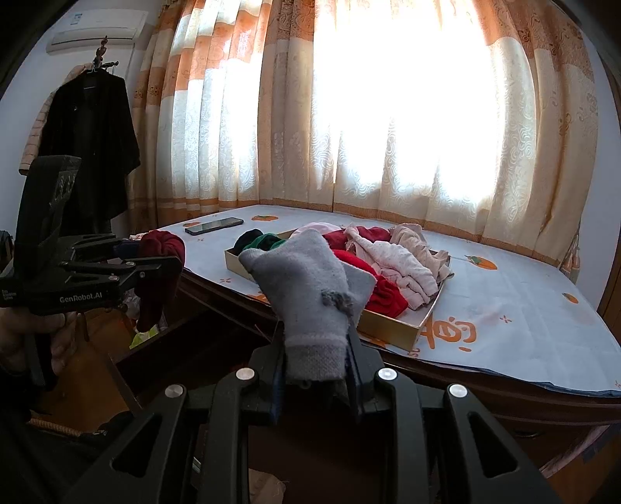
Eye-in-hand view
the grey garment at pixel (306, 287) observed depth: 9.1 cm
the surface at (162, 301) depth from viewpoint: 17.7 cm
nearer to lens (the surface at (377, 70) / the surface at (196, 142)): the surface at (377, 70)
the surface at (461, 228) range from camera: 59.5 cm
